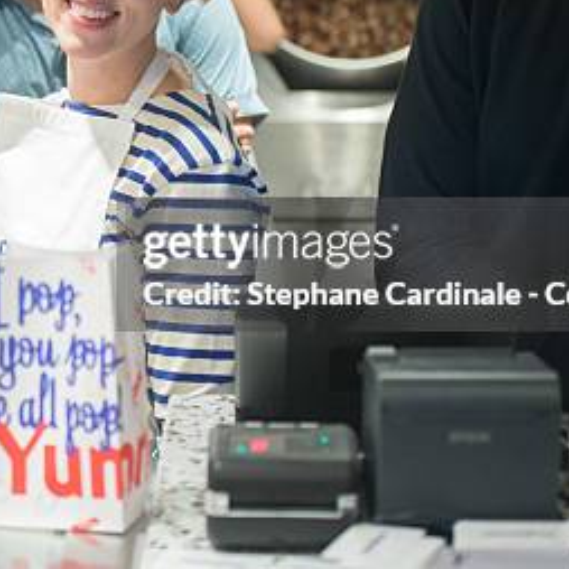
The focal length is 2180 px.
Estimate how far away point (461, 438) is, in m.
1.775
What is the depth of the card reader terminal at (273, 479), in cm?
178.3
